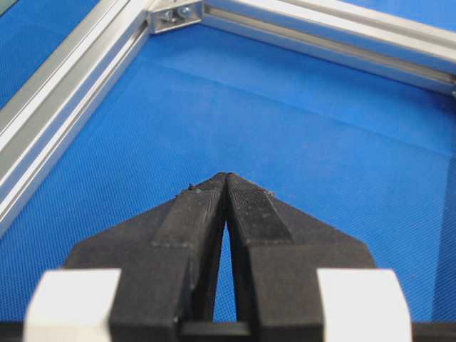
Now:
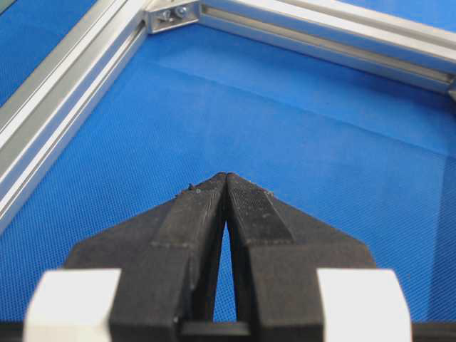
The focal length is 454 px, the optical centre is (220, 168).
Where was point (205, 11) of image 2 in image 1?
[207, 11]
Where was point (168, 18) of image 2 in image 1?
[171, 18]
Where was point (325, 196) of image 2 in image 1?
[328, 197]
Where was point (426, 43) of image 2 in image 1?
[429, 43]
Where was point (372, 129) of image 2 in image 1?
[376, 130]
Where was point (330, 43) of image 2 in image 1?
[333, 44]
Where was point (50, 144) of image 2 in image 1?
[52, 145]
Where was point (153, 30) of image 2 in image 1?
[155, 30]
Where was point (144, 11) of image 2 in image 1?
[146, 11]
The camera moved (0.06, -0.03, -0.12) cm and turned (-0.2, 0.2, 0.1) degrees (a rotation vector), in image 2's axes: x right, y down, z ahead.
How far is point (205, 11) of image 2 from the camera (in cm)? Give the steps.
Same point in image 1: (207, 11)
Lens distortion: small
Corrected for the turn = (207, 11) rotated by (0.2, -0.2, -0.1) degrees = (205, 9)
Parallax in y = 9 − 11 = -2 px, too small to triangulate
Depth ≈ 32.4 cm
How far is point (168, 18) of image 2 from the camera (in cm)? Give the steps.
Same point in image 1: (171, 18)
Lens distortion: small
Corrected for the turn = (171, 18) rotated by (0.2, -0.2, -0.1) degrees = (169, 16)
Parallax in y = 16 − 18 = -2 px, too small to triangulate
Depth ≈ 31.5 cm
